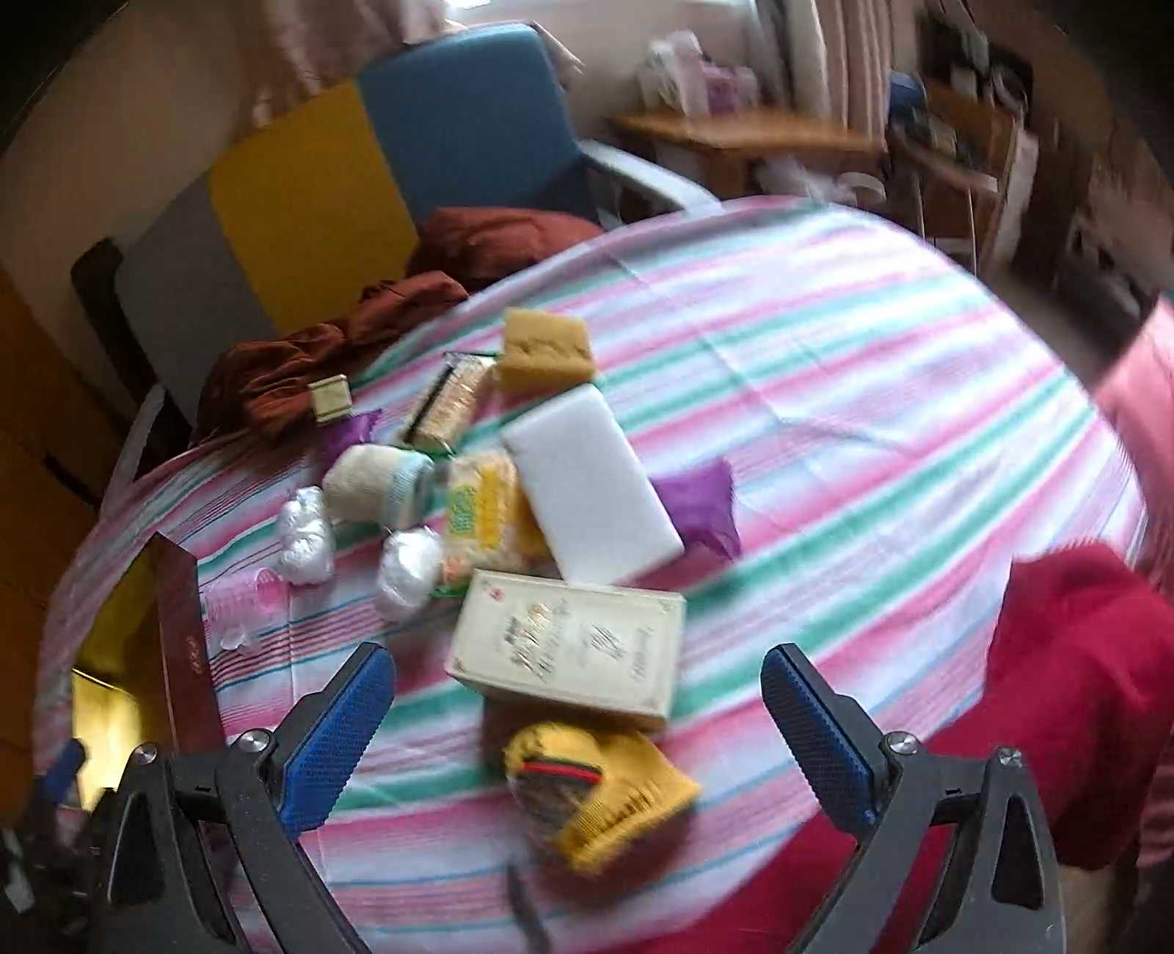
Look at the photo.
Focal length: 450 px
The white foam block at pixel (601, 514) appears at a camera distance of 215 mm.
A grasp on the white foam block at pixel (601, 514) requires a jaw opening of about 58 mm.
